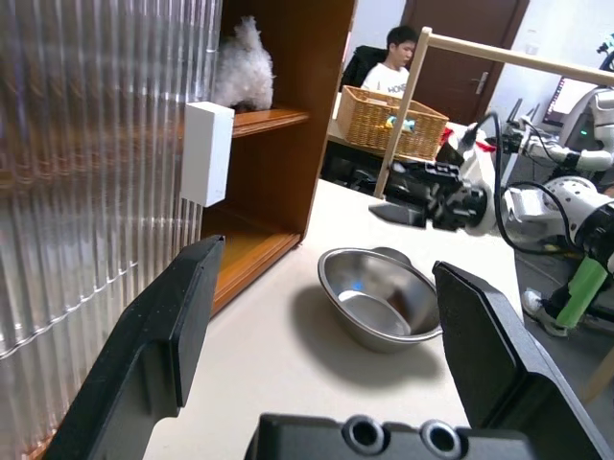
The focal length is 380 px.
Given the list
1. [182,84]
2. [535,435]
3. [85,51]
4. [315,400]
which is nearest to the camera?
[535,435]

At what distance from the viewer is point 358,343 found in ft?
1.152

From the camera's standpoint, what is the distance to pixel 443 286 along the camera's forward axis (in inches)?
4.14

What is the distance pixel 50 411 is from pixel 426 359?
0.290 m

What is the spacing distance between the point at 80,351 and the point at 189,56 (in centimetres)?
15.9

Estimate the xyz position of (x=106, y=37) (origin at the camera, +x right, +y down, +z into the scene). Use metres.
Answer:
(-0.077, -0.074, 0.143)

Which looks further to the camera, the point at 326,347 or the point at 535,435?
the point at 326,347

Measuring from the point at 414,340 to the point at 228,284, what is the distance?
17.4 centimetres

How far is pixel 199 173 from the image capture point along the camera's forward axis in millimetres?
211

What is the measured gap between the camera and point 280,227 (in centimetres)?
48.4

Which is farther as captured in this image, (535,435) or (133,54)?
(133,54)

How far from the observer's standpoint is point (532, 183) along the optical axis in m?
0.410

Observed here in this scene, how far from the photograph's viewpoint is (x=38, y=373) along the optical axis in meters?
0.170

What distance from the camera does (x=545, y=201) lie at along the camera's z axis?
0.399 metres

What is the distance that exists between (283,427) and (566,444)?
0.048 metres

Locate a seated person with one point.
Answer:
[395, 66]

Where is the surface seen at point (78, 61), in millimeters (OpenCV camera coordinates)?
(-83, -62, 136)

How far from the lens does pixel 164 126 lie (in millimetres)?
190
